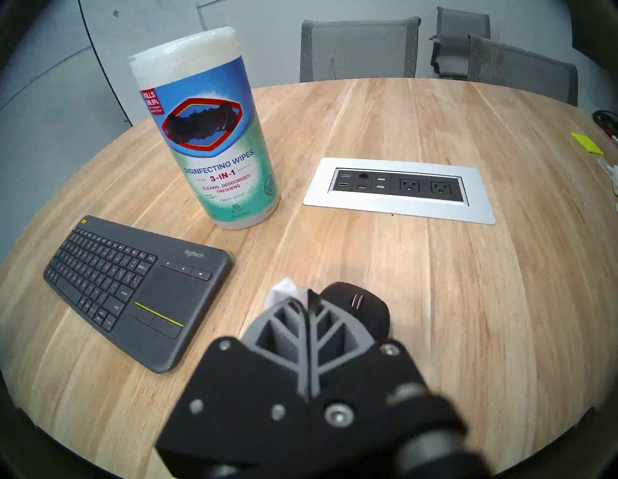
Nearer to camera: the spot at (518, 221), or the spot at (123, 194)? Answer: the spot at (518, 221)
What's the depth of the spot at (468, 391) in this frame? Give it in millimeters. A rough figure will do. Don't use digits. Answer: one hundred fifty-six millimetres
How far back from the lens is the spot at (227, 345)? Give it in millimeters. A rough figure will do. Don't use digits. Answer: seventy-four millimetres
Tell me which of the spot at (510, 163) and the spot at (466, 308) sits nearer to the lens. Answer: the spot at (466, 308)
How long would a straight line from the spot at (510, 163) to the spot at (466, 308) be? Give it in millimeters. A rough figure will do. Don't use digits. Answer: two hundred ninety-two millimetres
Find the depth of the spot at (272, 182). Give it in millimeters. A rough figure will do. Don't use digits. Answer: three hundred five millimetres
distance the spot at (227, 345) and the spot at (518, 221)
Give it in millimeters. A rough figure will do. Don't use digits. Answer: three hundred forty-seven millimetres
